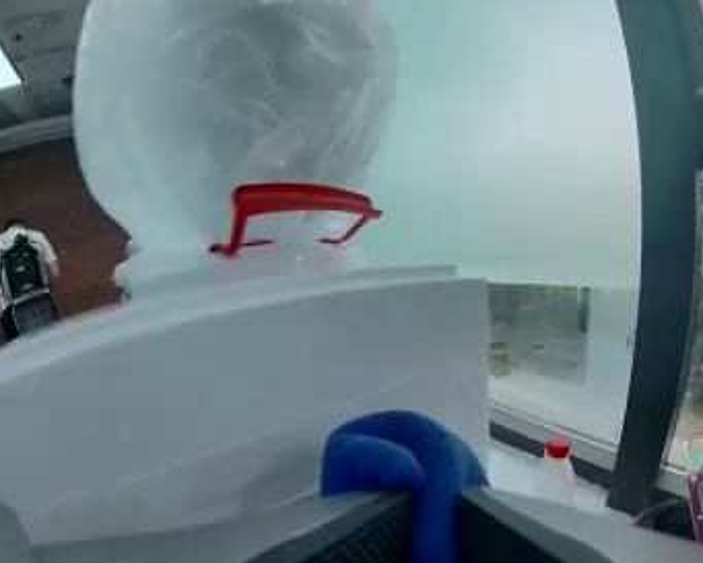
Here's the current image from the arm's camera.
farther target (the red cap near (x=557, y=448), the blue cloth near (x=403, y=469))	the red cap
depth of the spot at pixel (x=341, y=203)	0.204 metres
depth to the spot at pixel (x=512, y=481)	0.493 metres
